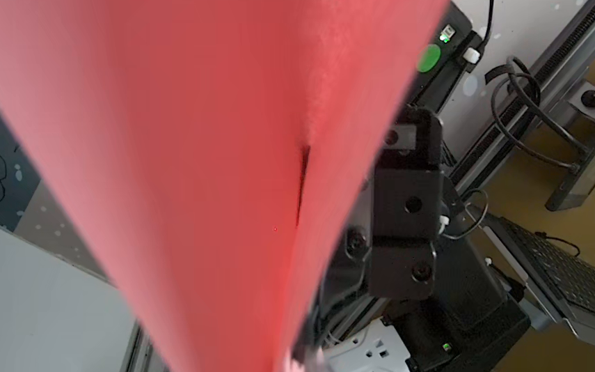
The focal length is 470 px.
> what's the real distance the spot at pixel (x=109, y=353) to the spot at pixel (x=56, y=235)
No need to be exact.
Measured in 3D, the distance from the spot at pixel (x=109, y=353) to the spot at pixel (x=56, y=235) is 207 millimeters.
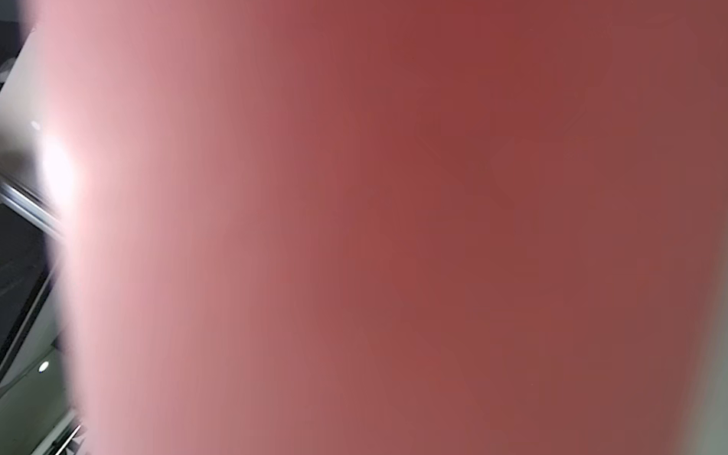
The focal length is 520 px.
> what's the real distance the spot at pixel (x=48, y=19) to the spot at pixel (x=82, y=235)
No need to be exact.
Measured in 3D, the distance from the spot at pixel (x=48, y=19) to the spot at pixel (x=82, y=235) is 30 millimeters.
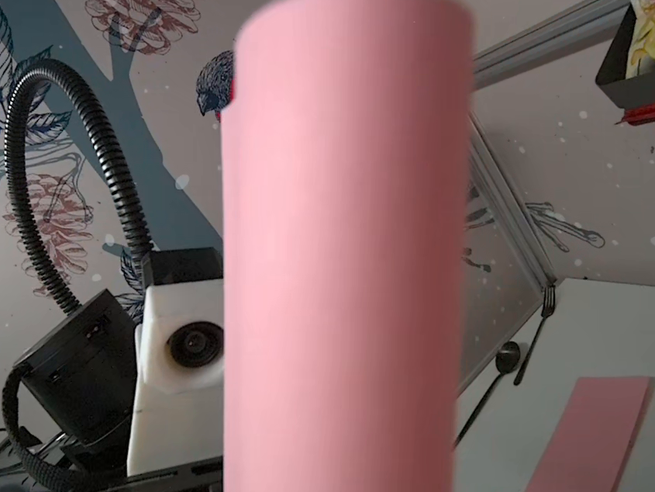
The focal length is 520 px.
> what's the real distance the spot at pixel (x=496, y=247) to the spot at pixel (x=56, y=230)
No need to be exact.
Measured in 3D, the distance from the spot at pixel (x=496, y=247) to the spot at pixel (x=56, y=230) is 777 millimeters.
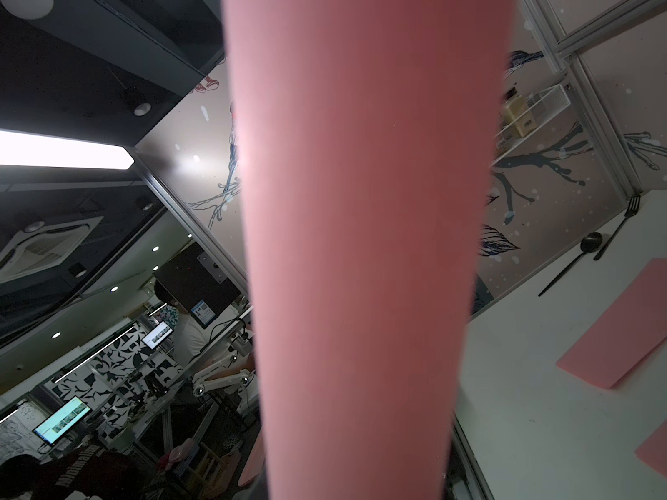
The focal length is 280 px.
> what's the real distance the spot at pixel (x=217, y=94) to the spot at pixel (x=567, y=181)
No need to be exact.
Measured in 3D, the distance from the spot at pixel (x=217, y=94) to the spot at pixel (x=567, y=181) is 999 millimeters.
